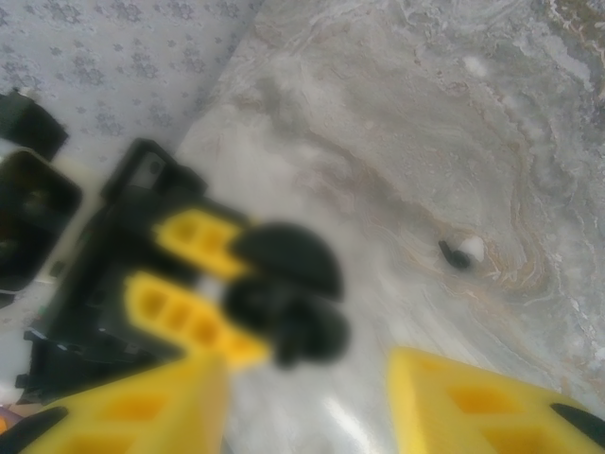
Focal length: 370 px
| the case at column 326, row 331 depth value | 11.6 centimeters |
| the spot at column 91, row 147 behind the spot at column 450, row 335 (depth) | 33.6 centimeters |
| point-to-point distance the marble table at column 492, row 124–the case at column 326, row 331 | 28.6 centimeters |
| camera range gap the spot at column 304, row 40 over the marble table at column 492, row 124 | 20.8 centimeters |
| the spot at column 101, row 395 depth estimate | 6.8 centimeters |
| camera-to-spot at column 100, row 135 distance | 62.4 centimeters |
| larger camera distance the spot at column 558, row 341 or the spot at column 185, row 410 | The spot at column 558, row 341 |
